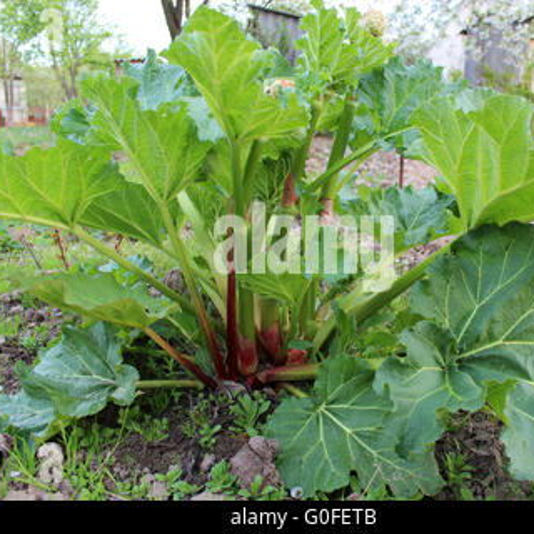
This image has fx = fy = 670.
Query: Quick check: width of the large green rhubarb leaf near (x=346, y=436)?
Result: 24.0 cm
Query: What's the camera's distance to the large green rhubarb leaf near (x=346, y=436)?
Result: 92.2 cm
